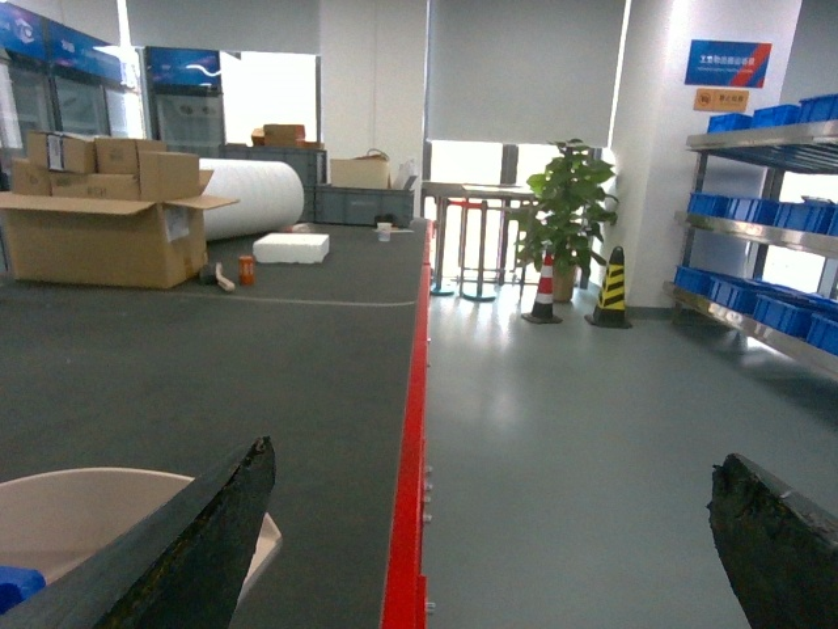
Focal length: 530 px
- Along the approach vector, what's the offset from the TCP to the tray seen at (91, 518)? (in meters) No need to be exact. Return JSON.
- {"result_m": 0.15}
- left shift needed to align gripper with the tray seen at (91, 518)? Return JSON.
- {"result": true}
